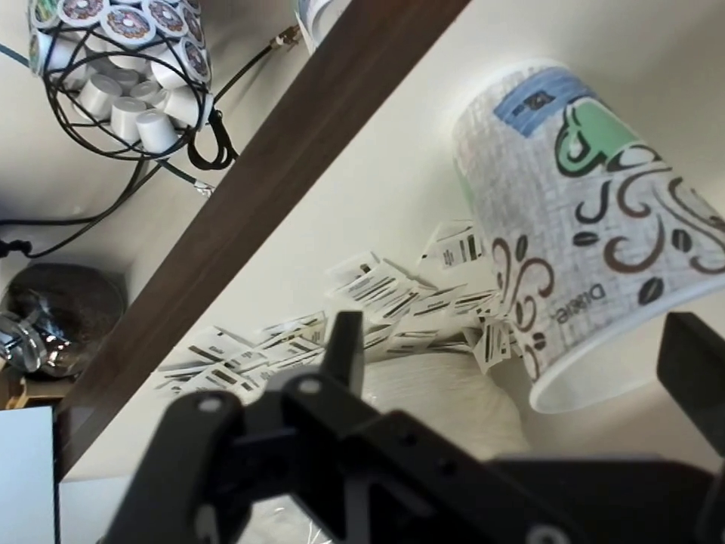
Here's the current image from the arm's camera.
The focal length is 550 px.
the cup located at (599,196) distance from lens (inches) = 6.2
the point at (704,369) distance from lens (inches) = 5.2
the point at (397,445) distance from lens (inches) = 3.5
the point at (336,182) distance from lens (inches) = 9.2
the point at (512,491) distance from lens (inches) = 3.0
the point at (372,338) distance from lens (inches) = 14.3
